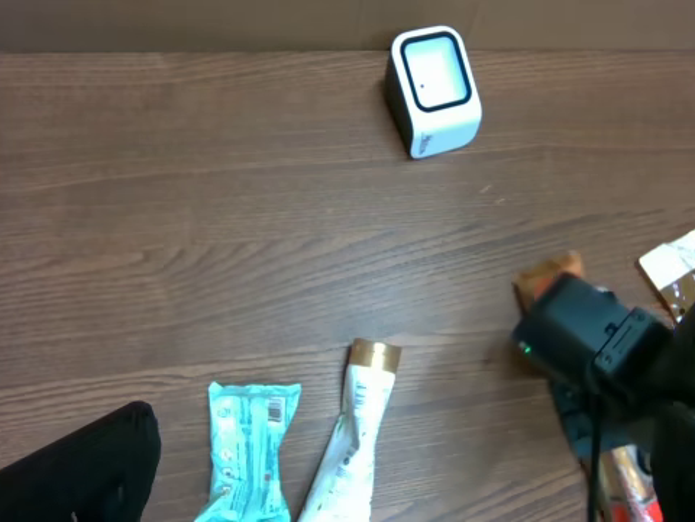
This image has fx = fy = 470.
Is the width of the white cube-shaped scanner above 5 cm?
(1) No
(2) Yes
(2) Yes
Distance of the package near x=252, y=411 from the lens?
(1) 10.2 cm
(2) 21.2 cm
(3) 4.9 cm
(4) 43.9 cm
(4) 43.9 cm
